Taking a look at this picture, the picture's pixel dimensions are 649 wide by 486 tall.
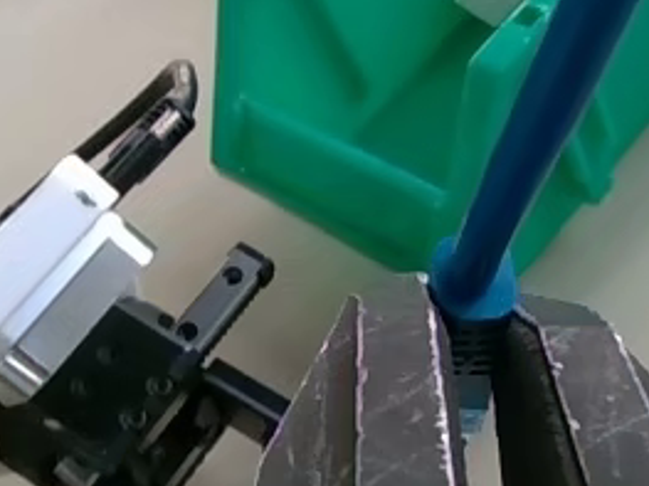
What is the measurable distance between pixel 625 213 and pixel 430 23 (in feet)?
0.370

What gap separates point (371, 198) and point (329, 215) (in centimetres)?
2.3

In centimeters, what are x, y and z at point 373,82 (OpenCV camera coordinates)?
(1.7, -5.5, 34.1)

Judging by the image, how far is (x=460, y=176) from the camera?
0.243 m

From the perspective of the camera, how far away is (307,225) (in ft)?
1.089

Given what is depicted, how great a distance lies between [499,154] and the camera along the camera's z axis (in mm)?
81

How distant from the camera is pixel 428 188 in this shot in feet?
0.832

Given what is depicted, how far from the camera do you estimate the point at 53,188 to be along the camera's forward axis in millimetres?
229

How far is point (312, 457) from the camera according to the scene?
0.069 m

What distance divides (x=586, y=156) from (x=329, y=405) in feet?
0.667

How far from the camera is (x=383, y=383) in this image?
0.075m

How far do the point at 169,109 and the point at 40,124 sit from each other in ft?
0.662

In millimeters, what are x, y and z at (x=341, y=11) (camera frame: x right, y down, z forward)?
(6, -76, 326)

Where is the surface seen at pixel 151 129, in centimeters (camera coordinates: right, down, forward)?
(-4.5, -2.9, 26.1)

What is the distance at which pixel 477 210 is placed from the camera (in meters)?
0.082

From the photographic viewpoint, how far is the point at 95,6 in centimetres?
49.9
